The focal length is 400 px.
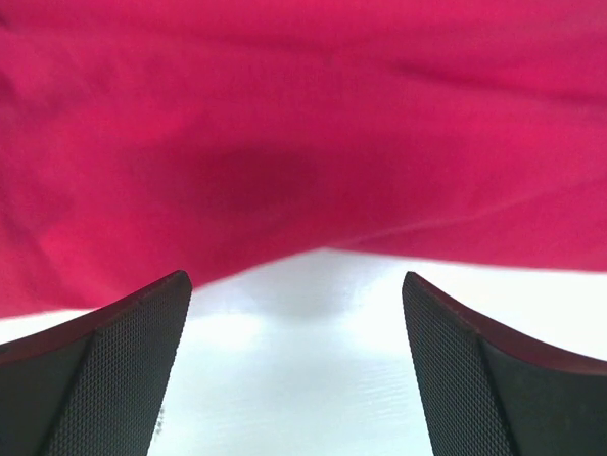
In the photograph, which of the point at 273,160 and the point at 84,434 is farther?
the point at 273,160

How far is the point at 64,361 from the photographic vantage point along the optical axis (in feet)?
0.247

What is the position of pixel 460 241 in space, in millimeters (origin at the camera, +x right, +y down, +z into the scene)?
(87, 8, 220)

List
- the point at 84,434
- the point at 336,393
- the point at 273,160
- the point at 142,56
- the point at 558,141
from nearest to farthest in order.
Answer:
1. the point at 84,434
2. the point at 142,56
3. the point at 273,160
4. the point at 558,141
5. the point at 336,393

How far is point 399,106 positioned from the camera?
0.191m

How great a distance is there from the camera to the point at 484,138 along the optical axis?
0.670ft

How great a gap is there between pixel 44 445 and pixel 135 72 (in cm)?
14.3

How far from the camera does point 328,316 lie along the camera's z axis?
221 millimetres

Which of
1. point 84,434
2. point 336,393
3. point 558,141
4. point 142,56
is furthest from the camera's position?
point 336,393

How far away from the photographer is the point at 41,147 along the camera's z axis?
0.564 ft

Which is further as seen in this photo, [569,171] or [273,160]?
[569,171]

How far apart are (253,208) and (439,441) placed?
127mm

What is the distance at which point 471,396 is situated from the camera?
0.085 meters

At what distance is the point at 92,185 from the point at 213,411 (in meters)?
0.138

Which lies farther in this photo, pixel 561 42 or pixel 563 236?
pixel 563 236

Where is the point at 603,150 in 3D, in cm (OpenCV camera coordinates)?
(16.6, -4.3, 21.8)

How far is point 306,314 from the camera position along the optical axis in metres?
0.218

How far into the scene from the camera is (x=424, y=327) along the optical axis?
12.0 centimetres

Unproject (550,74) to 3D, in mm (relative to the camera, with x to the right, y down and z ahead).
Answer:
(124, -77, 198)

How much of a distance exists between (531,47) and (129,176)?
7.91 inches

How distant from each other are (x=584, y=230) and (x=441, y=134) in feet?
0.370

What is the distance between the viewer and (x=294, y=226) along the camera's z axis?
20.1 cm
